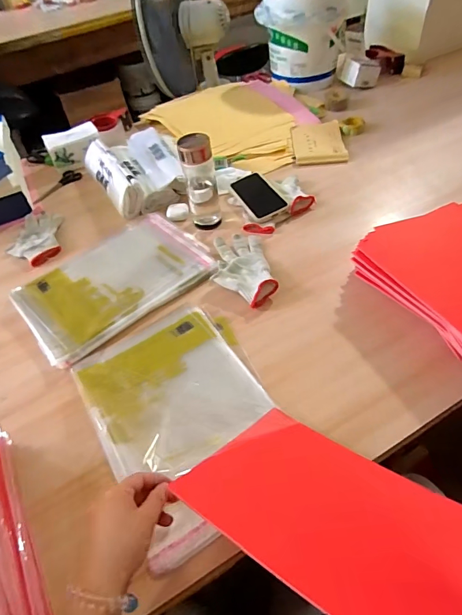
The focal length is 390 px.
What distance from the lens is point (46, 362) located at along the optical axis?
66.1 centimetres

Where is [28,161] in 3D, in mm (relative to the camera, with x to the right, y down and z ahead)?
(-595, -430, 1157)

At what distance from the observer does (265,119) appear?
113.3 cm

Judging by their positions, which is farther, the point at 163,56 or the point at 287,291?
the point at 163,56

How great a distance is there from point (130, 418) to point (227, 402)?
14.4 cm

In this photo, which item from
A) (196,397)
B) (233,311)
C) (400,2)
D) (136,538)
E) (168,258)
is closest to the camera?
(136,538)

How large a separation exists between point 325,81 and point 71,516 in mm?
1389

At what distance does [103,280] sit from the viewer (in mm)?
773

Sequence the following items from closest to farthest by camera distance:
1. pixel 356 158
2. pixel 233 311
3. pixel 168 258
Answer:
pixel 233 311
pixel 168 258
pixel 356 158

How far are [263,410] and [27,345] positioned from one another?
1.417 feet

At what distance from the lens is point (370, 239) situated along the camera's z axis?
2.230ft

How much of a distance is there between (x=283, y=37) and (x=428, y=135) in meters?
0.543

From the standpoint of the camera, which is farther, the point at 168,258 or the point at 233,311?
the point at 168,258

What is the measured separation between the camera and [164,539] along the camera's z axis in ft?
1.549

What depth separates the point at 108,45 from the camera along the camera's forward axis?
2213 millimetres

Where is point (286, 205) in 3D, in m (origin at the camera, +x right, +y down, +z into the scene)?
(0.120, -0.221, 0.853)

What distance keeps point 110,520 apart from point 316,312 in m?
0.446

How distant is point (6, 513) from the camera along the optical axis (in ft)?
1.512

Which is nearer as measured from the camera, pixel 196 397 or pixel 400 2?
pixel 196 397

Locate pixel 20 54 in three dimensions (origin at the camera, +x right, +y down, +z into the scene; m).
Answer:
(-1.104, -1.328, 2.064)

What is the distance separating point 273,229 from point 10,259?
0.575 m

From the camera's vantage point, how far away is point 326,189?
0.944 meters

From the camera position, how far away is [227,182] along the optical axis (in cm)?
93.7
